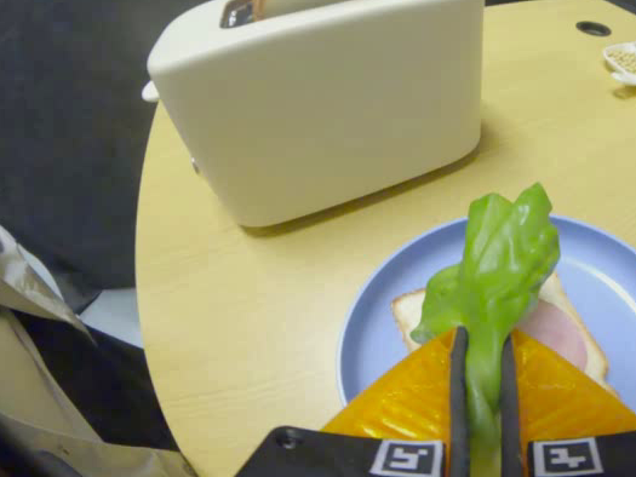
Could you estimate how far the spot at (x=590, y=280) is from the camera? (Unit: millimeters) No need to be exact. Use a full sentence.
Measured from the camera, the spot at (x=590, y=280) is 209 millimetres away.
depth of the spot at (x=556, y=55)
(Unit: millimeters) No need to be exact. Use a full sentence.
From the look of it, the spot at (x=556, y=55) is 382 millimetres from the camera.
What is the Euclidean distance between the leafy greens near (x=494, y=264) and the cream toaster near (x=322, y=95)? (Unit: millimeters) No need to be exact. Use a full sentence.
From the leafy greens near (x=494, y=264) to the cream toaster near (x=322, y=95) it is 154 millimetres.
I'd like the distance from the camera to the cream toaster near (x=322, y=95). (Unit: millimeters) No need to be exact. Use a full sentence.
The range from the camera to the cream toaster near (x=322, y=95) is 226 millimetres.
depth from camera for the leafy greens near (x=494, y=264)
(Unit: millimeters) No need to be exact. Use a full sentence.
Relative to the camera, the leafy greens near (x=494, y=264) sit at a depth of 140 millimetres.
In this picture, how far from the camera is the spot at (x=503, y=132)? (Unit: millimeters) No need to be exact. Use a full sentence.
From where the picture was taken, the spot at (x=503, y=132) is about 327 millimetres away.
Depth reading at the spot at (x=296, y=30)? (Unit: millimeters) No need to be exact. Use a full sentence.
The depth of the spot at (x=296, y=30) is 185 millimetres.
